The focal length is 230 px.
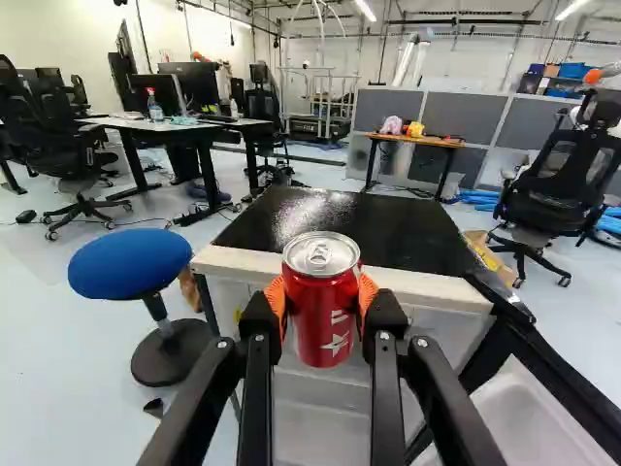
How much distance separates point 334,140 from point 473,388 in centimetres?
605.3

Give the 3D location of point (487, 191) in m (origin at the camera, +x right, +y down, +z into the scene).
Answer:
(2.048, -0.617, 2.811)

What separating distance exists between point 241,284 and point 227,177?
3423 millimetres

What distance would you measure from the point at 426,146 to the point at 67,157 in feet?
11.36

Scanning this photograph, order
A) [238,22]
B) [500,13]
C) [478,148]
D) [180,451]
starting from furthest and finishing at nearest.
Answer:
[238,22]
[500,13]
[478,148]
[180,451]

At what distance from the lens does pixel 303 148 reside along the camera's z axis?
539.6cm

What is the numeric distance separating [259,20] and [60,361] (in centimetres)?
896.1

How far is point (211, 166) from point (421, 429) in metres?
2.18

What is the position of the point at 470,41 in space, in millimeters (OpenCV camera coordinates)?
(3632, -4851, 5450)

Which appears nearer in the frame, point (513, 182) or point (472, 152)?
point (513, 182)

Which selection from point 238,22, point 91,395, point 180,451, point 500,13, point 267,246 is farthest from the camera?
point 238,22

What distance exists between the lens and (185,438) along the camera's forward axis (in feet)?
0.27

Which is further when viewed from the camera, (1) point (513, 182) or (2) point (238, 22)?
(2) point (238, 22)

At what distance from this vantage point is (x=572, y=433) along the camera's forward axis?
0.712ft

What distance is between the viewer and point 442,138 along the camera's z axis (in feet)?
8.64

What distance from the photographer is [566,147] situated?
4.401ft

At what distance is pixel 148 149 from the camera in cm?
442.0

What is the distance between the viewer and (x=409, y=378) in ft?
0.39

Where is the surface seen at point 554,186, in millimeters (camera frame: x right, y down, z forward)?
(1453, -343, 1403)

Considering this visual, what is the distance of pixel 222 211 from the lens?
235.7cm

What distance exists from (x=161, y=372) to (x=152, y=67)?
23.336ft

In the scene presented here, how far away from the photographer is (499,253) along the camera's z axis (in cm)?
191.8

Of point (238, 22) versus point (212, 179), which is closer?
point (212, 179)
